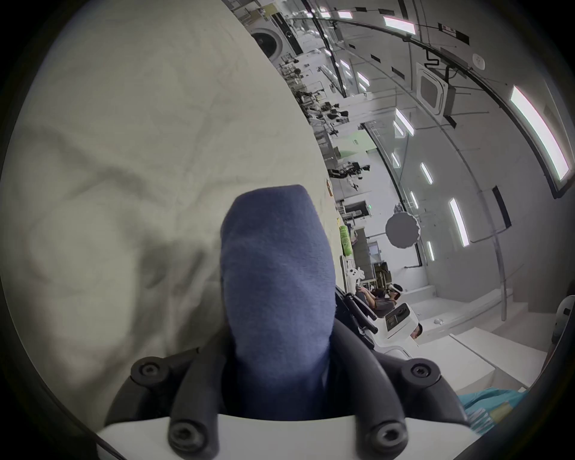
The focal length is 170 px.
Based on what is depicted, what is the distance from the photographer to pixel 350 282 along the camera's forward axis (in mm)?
722

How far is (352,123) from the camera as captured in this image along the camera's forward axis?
6.155 m

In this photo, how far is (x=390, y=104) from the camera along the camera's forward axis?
509.5 cm

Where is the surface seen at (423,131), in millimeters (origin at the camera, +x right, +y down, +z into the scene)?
(6012, -4385, 5069)

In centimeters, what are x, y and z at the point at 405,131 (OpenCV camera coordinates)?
(612.3, -516.7, 642.2)

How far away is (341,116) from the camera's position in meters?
4.171

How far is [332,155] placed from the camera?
496.4cm

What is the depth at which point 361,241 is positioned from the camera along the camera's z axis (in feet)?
11.589

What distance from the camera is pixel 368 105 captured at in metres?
5.299

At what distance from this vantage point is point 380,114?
561.7cm

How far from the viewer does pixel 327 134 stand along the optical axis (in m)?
4.662

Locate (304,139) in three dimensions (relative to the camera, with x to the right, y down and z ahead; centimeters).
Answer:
(6.9, -38.0, 63.9)

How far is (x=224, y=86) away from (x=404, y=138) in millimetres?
10304
